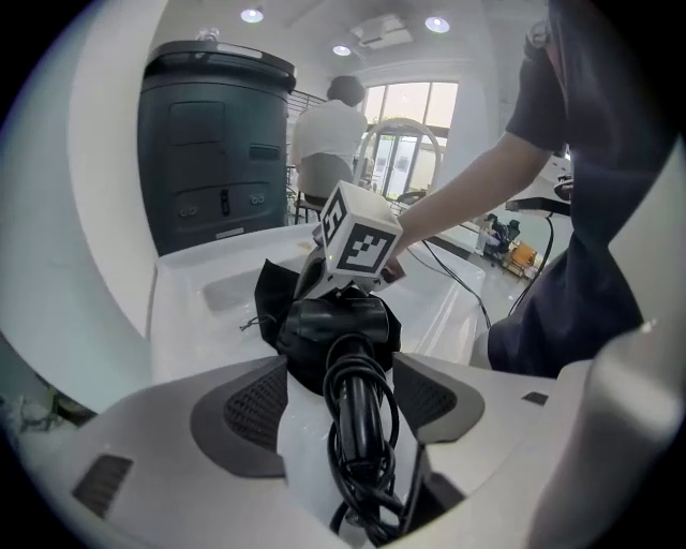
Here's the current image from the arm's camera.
Question: farther from camera: the point at x=373, y=235 or the point at x=393, y=192? Reply in plain English.
Answer: Comparing the point at x=373, y=235 with the point at x=393, y=192, the object at greater depth is the point at x=393, y=192.

Question: At what distance from the camera does the point at x=228, y=216 appear, in cm? Reply in plain English.
Answer: The distance between the lens and the point at x=228, y=216 is 45.9 cm.

Question: Is it more than 10 cm from the camera to the point at x=437, y=366?
Answer: no

Question: how far the point at x=373, y=235 from the point at x=228, y=216
[cm] Reply in plain English.
Answer: A string stretched from the point at x=373, y=235 to the point at x=228, y=216 would measure 53.5 cm.

Question: how far apart the point at x=430, y=153 and the point at x=437, y=366
[cm] Reply in plain English.
Answer: The distance separating the point at x=430, y=153 and the point at x=437, y=366 is roughly 609.9 cm.

